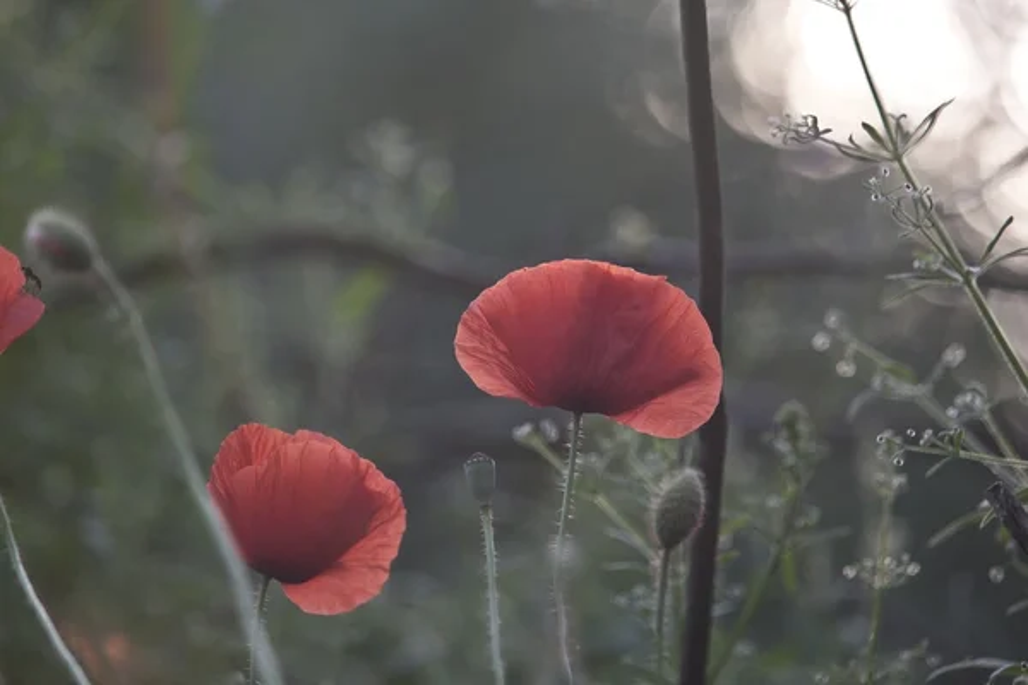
Input: If I'm looking through this camera, how far away is the red poppy flower near 595,346 (centimeters)?
Output: 43.7 cm, roughly.
Input: I want to know how far the seed pod near 679,509 is from the camera. I need it in centimeters.
Output: Approximately 41.8 cm.
Input: I'd like to know the distance between the slender plant stalk near 662,610 and the seed pod near 679,509. I need it in centimeters.
Output: My estimate is 2.5 cm.
Input: How much distance separates the camera from the surface at 297,488 (centimeters)?
Output: It's about 43.9 cm away.
Input: The slender plant stalk near 662,610 — depth (centimeters)?
Output: That's 42.5 cm.
Input: How far from the camera would you say the surface at 614,339 is (centimeters)?
Output: The camera is 43.9 cm from the surface at 614,339.
Input: Quick one: depth of the surface at 705,163 (centimeters)?
Output: It's about 42.4 cm away.
